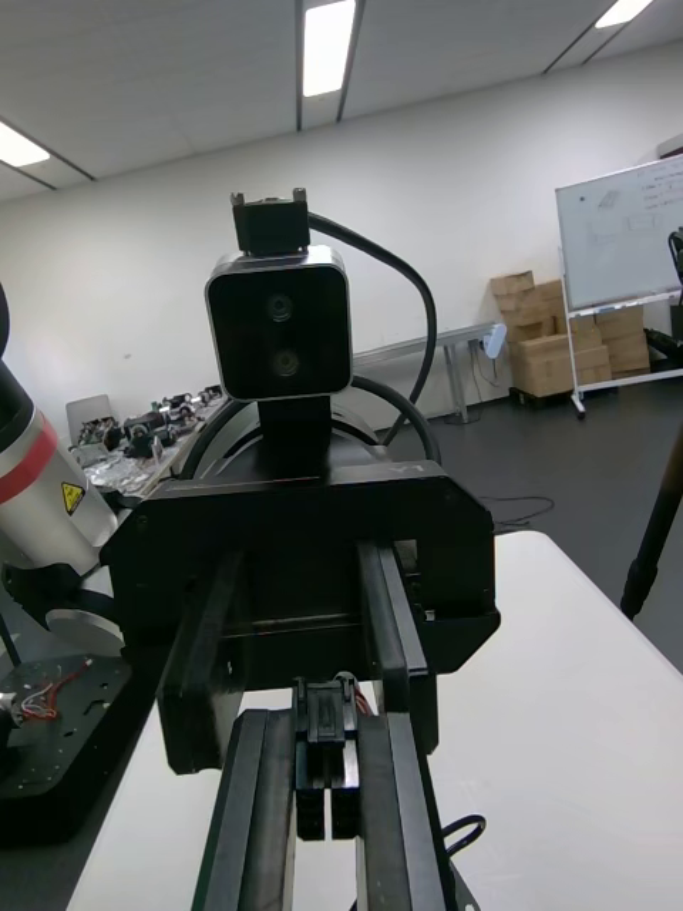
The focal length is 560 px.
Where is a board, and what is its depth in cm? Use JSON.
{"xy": [619, 235], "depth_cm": 406.3}
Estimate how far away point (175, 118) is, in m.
3.920
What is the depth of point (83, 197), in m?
4.653
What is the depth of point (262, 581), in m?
0.167
